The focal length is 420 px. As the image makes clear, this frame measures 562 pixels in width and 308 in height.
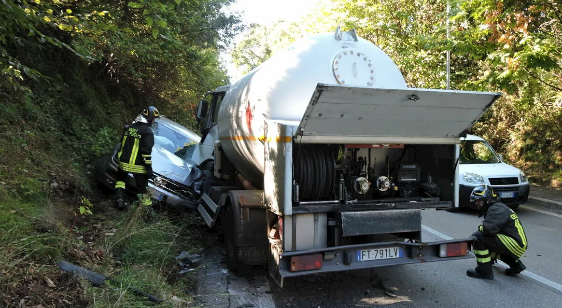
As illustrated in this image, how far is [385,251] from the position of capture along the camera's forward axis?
396 centimetres

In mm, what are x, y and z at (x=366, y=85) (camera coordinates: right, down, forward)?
(963, -772, 4669)

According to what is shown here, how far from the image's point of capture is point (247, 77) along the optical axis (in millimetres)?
5584

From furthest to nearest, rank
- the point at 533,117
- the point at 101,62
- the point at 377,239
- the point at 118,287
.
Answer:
the point at 533,117
the point at 101,62
the point at 377,239
the point at 118,287

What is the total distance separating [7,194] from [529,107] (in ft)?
44.1

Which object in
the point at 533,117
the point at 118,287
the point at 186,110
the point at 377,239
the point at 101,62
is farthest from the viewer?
the point at 186,110

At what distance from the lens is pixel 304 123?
3.63 m

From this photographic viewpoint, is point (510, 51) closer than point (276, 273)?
No

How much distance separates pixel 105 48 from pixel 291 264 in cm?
893

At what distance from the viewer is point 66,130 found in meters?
8.30

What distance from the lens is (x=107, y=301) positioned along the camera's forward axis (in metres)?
3.27

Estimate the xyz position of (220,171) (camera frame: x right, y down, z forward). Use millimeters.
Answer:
(-988, 283, 6896)

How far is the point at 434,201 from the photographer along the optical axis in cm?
450

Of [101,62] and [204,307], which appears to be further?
[101,62]

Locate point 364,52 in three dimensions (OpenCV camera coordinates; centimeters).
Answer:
(95, -116, 476)

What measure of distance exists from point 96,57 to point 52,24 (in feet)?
10.3

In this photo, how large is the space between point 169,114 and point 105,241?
1162 centimetres

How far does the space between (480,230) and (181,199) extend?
14.0 feet

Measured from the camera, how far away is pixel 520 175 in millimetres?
8543

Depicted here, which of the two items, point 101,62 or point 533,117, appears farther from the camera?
point 533,117

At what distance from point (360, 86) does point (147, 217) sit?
3805mm

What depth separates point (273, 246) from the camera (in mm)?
3934

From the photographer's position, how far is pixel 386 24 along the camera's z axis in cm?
1402
